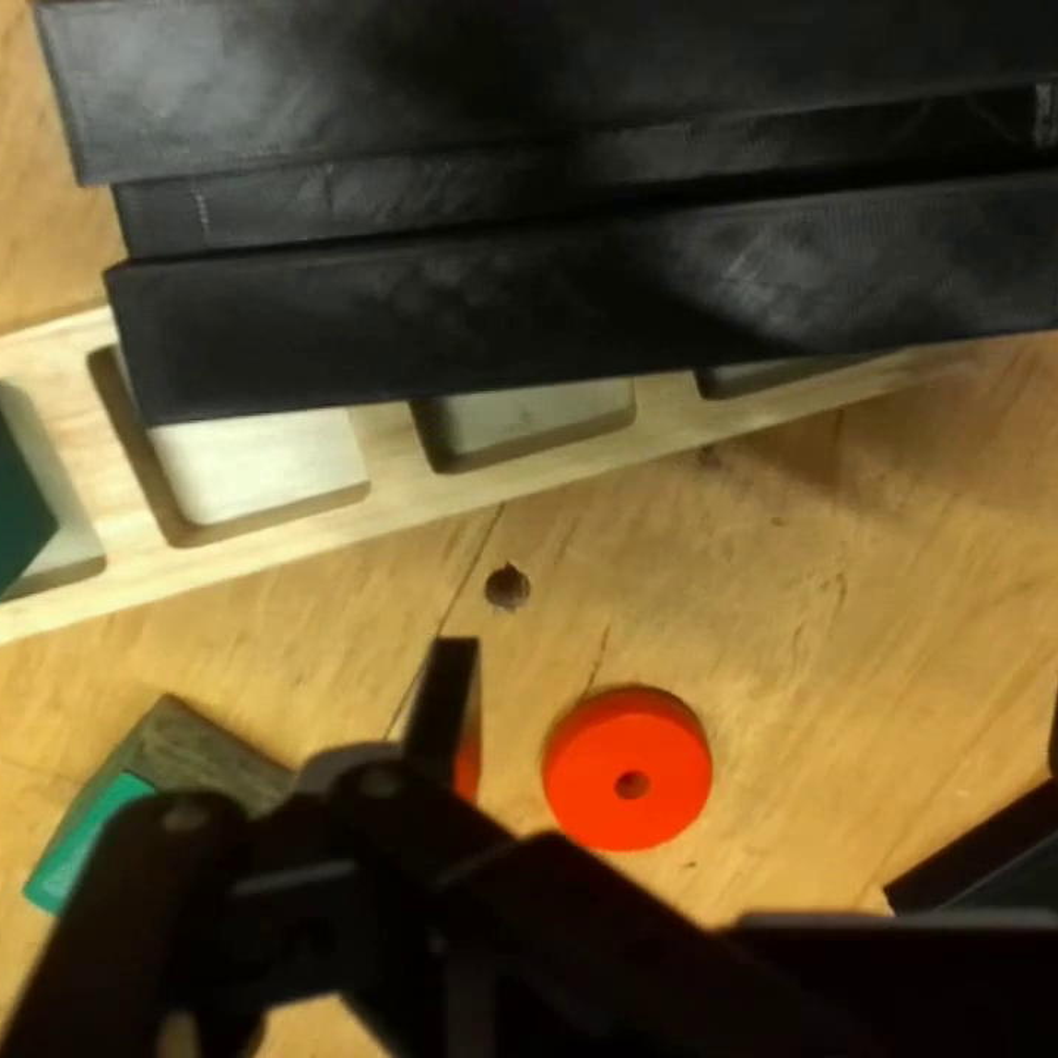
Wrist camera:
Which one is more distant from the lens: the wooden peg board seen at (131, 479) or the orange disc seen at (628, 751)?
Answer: orange disc
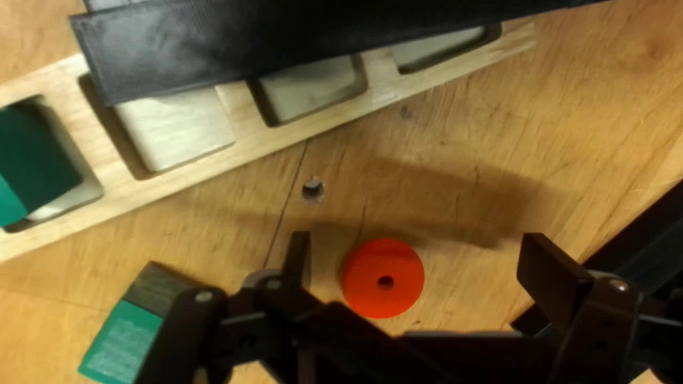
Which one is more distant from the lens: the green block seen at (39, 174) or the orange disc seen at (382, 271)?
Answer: orange disc
